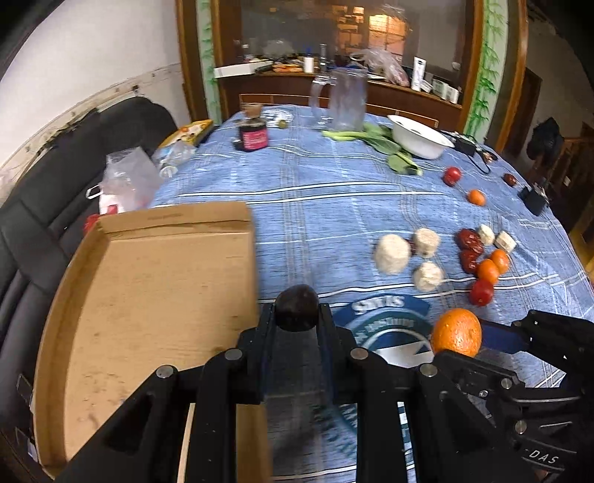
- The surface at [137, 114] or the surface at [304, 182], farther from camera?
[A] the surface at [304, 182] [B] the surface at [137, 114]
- [B] the surface at [137, 114]
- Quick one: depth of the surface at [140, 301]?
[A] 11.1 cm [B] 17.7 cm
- [B] 17.7 cm
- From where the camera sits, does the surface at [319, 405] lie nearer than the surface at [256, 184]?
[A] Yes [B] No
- [A] Yes
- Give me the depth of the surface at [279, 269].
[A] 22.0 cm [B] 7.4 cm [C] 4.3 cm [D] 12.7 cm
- [A] 22.0 cm
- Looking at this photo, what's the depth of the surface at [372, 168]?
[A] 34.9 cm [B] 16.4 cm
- [A] 34.9 cm
